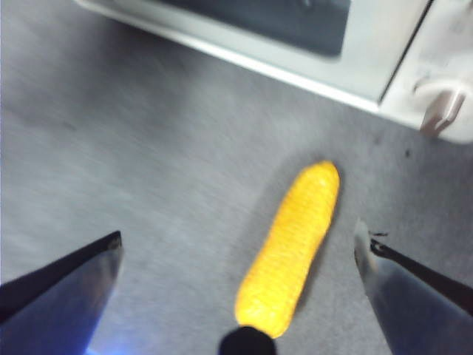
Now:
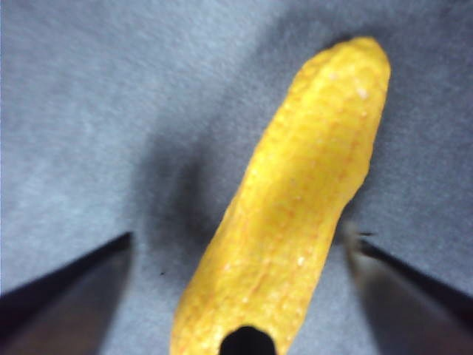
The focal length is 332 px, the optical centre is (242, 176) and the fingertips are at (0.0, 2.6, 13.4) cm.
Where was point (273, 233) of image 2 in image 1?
[284, 242]
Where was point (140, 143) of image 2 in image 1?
[222, 218]
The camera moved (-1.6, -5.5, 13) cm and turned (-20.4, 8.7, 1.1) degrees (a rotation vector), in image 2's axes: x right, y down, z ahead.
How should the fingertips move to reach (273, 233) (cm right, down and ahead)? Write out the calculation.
Same point in image 1: (284, 242)
Lens distortion: small
Without the rotation = (284, 242) rotated by (20.4, -8.7, -1.1) degrees = (233, 122)
Disparity in y = 122 − 233 = -111 px
Pixels from centre = 122 − 176 = -54 px
Depth = (focal length × move down − pixels from centre × move ahead) / disparity = (332 × (-5.5) − (-54) × 13) / (-111) = (-1826 − (-702)) / (-111) = -1124 / (-111) = 10.1 cm
Right of the camera = (x − centre x) × depth / focal length = (273 − 242) × 10.1 / 332 = 0.9 cm
Down from the camera = (y − centre y) × depth / focal length = (233 − 176) × 10.1 / 332 = 1.7 cm
Offset = (right, down, depth) − fingertips = (0.9, 1.7, 10.1) − (0.0, 2.6, 13.4) = (0.9, -0.9, -3.3) cm
Would the fingertips close on that exact spot? no
